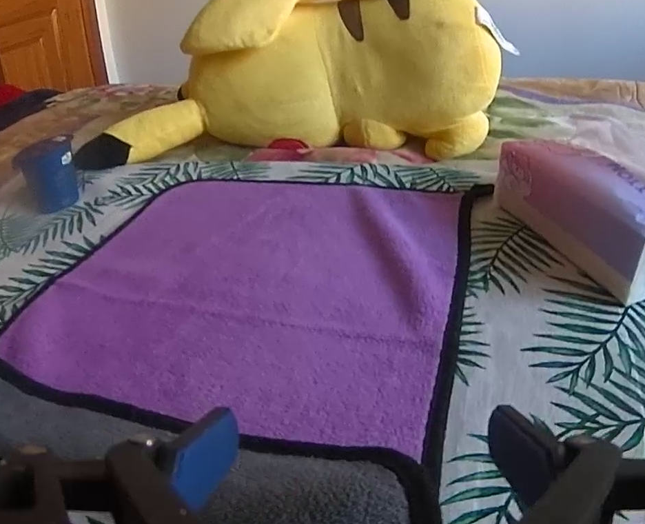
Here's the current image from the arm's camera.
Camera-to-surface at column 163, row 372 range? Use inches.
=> 10.3 inches
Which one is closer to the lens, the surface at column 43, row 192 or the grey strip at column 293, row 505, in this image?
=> the grey strip at column 293, row 505
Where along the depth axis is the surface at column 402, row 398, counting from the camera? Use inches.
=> 9.2 inches
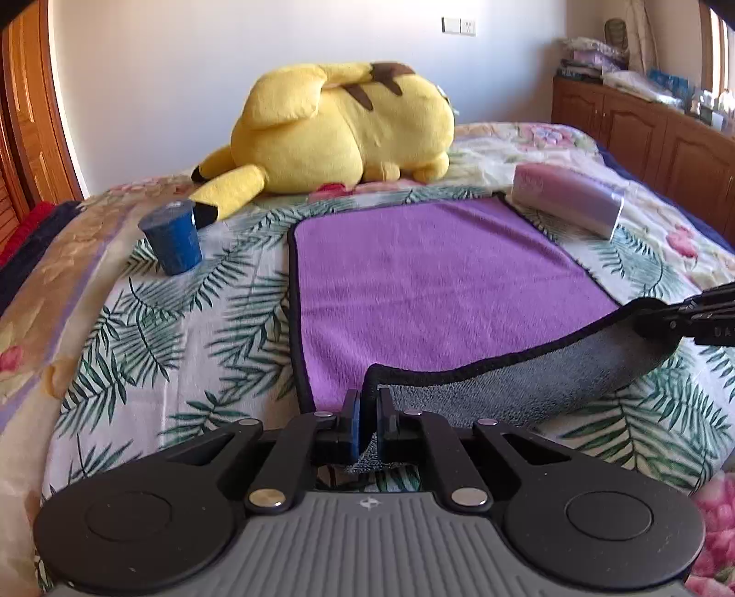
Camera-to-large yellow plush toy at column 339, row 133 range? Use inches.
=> 18.7 inches
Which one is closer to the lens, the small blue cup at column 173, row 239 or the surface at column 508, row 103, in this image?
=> the small blue cup at column 173, row 239
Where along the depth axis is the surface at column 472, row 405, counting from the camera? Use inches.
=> 7.1 inches
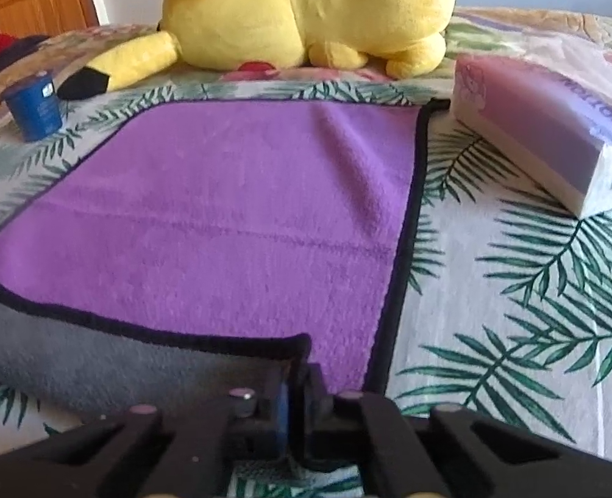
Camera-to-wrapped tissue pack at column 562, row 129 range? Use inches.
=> 9.4 inches
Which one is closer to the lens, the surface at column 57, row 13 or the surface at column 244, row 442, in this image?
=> the surface at column 244, row 442
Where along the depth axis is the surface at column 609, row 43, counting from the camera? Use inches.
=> 22.1 inches
